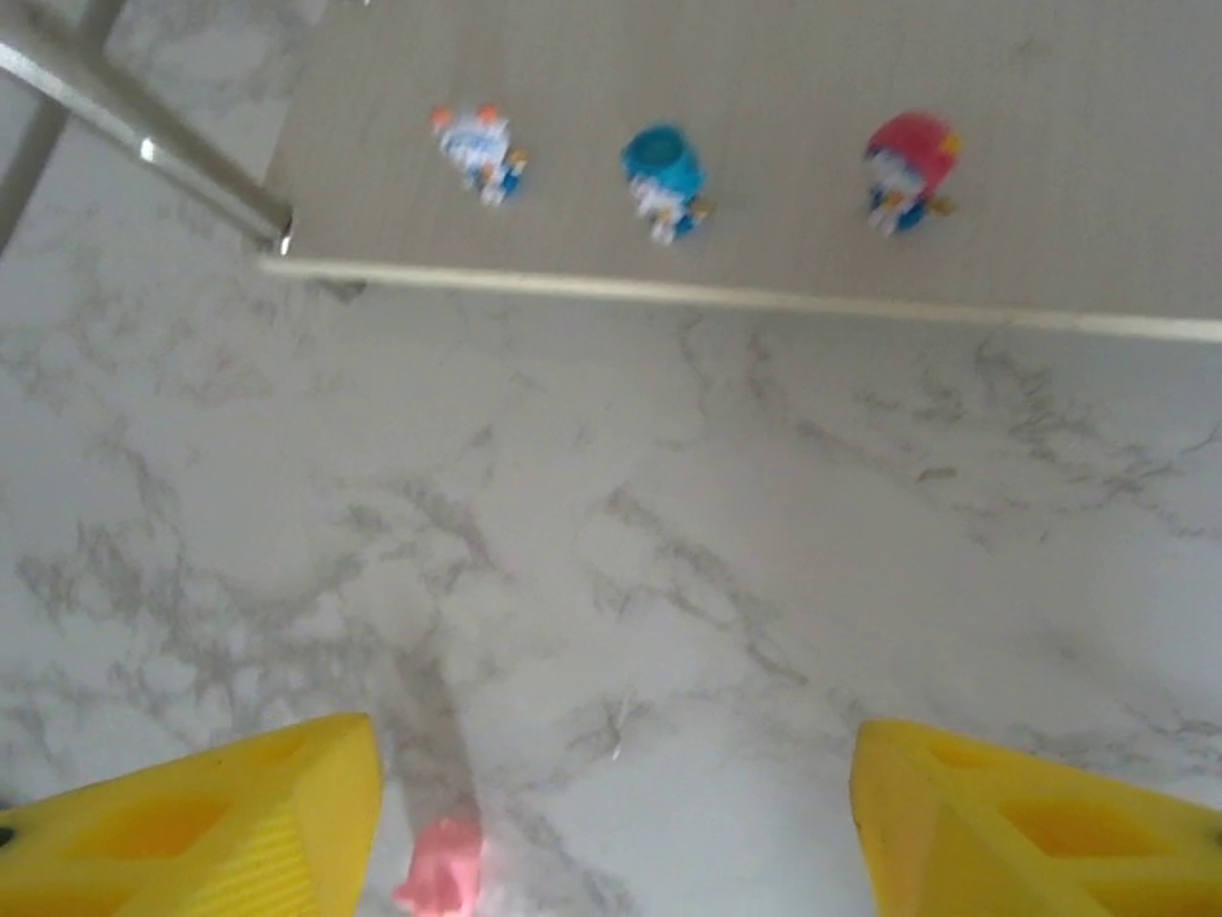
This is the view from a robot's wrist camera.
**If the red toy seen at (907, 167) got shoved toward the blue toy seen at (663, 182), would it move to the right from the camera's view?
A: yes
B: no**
B

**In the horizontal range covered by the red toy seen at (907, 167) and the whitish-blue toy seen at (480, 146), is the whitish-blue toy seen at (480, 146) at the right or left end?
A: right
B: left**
B

